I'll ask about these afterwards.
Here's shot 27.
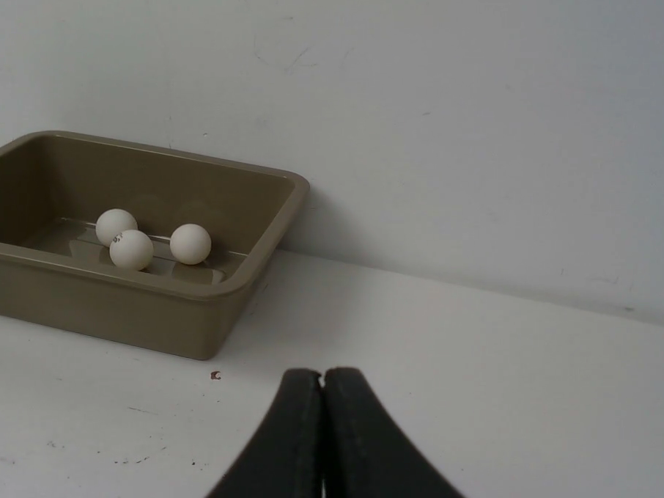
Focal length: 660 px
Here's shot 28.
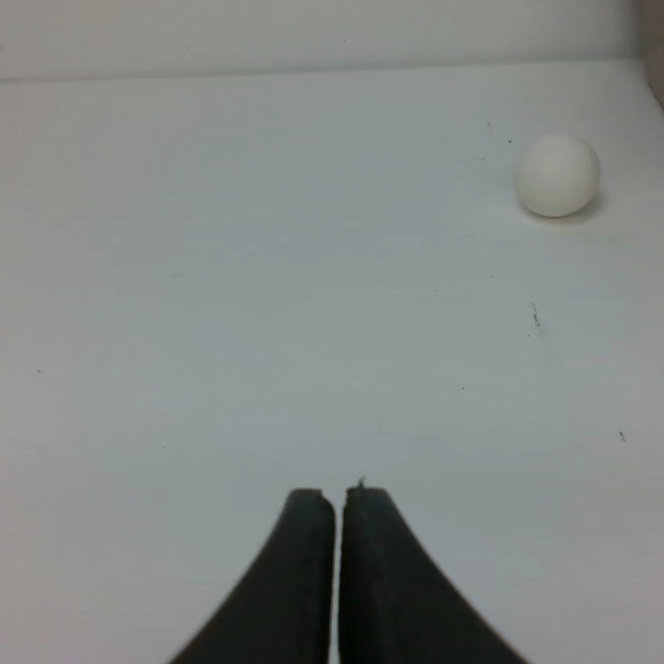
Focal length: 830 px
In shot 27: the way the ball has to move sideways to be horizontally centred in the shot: right.
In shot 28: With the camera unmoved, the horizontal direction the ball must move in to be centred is left.
